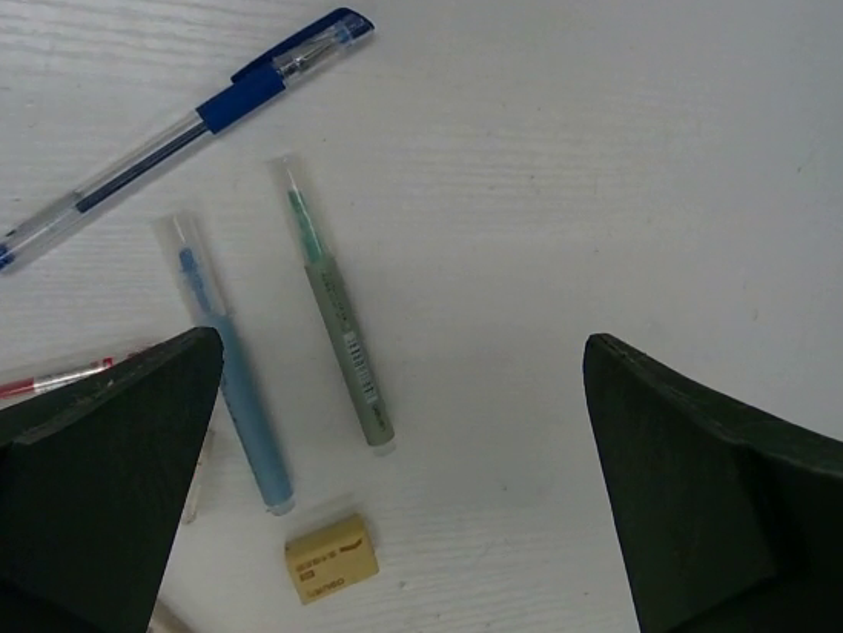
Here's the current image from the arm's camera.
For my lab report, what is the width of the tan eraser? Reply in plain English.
I'd estimate 3.3 centimeters.

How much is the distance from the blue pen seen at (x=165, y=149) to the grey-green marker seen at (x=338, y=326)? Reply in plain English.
About 8.4 centimeters.

